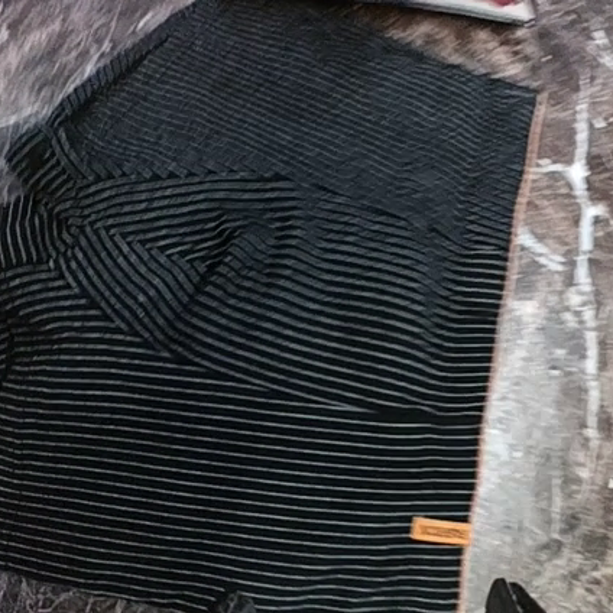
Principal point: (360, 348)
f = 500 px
Give the orange tag's location relative to the fingertip point as (x, y, z) in cm; axes follow the camera with x right, y down, z forward. [2.6, 2.5, 11.7]
